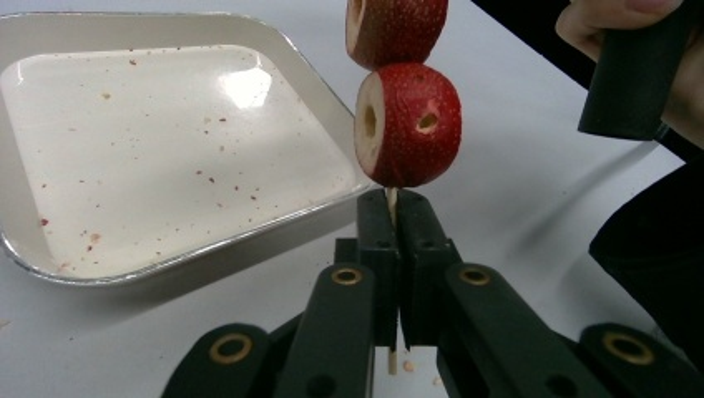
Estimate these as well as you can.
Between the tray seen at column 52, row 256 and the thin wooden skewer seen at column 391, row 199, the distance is 11.7 cm.
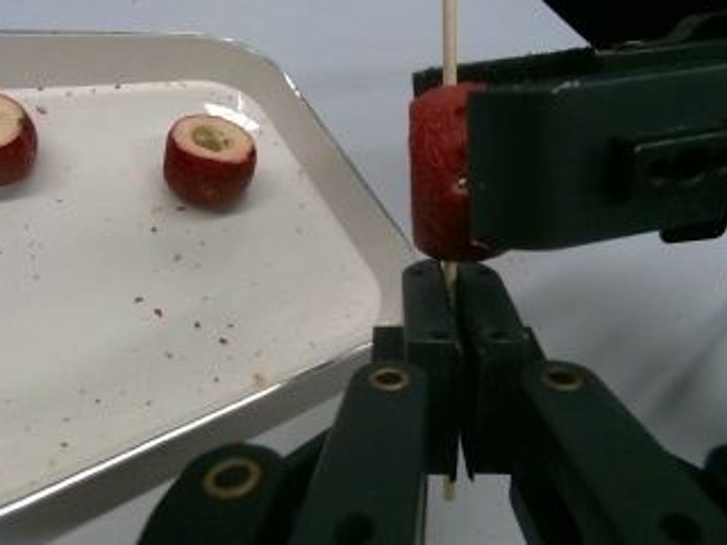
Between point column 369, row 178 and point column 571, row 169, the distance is 15.6 cm.
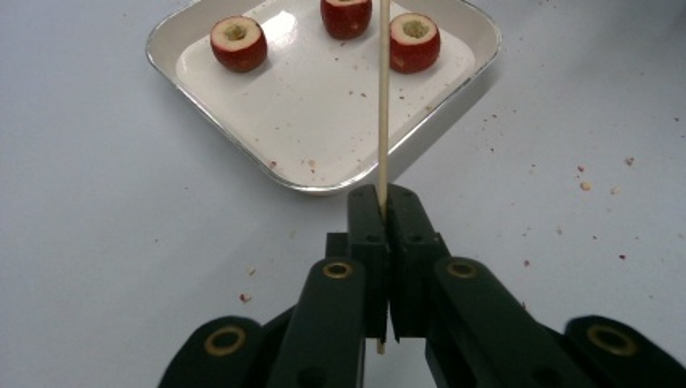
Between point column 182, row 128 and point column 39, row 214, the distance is 7.3 cm.
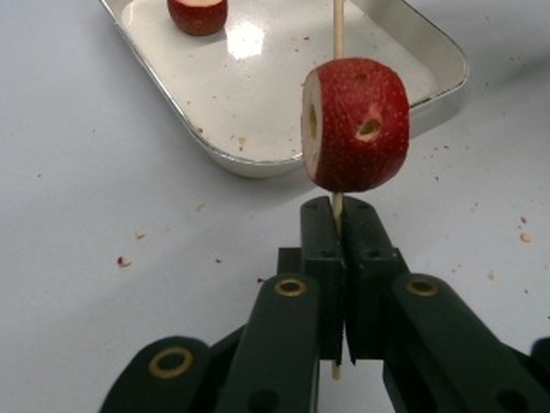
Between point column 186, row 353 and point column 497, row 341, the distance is 4.7 cm.
